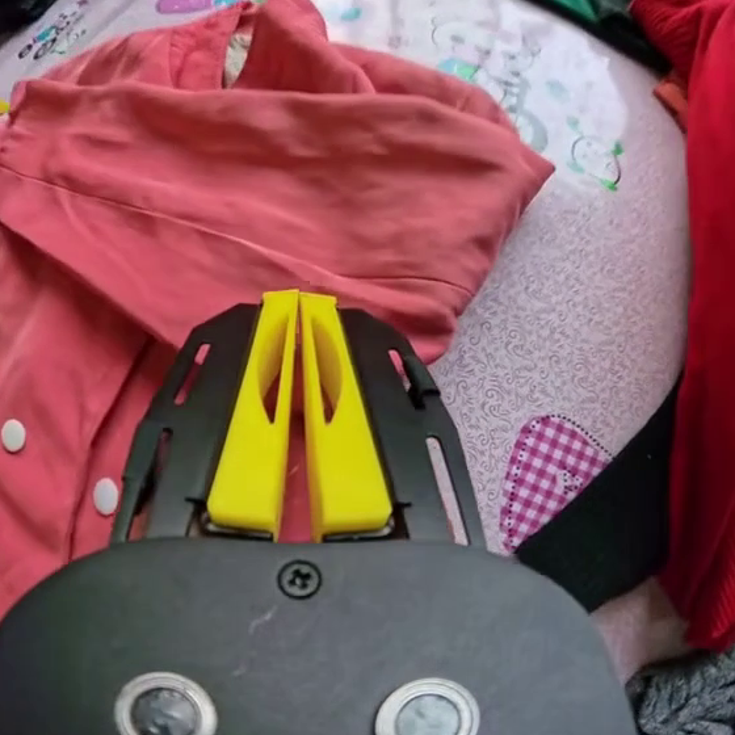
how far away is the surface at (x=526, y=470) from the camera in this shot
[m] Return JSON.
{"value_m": 0.22}
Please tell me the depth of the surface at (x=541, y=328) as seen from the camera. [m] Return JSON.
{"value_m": 0.23}
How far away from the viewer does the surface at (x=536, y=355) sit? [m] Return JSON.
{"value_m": 0.23}
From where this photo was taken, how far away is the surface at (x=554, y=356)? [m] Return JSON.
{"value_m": 0.23}
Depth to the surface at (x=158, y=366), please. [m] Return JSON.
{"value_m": 0.22}
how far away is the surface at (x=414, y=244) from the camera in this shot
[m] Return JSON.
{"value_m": 0.20}
